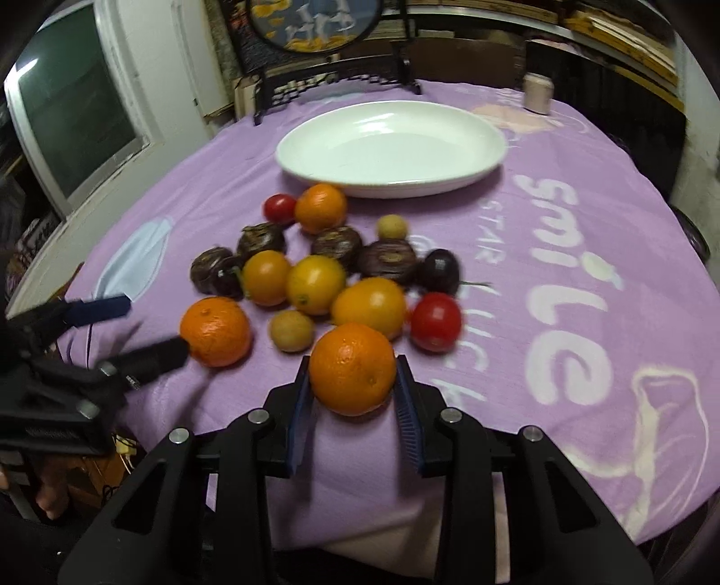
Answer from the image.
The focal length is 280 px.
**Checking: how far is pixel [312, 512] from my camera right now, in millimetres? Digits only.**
97

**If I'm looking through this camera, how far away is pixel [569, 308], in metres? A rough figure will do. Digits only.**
0.14

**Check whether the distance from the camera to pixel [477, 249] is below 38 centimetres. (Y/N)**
Y

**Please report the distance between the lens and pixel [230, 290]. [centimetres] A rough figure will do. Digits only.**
17

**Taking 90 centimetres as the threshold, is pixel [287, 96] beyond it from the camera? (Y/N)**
N

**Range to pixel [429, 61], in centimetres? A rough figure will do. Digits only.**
87

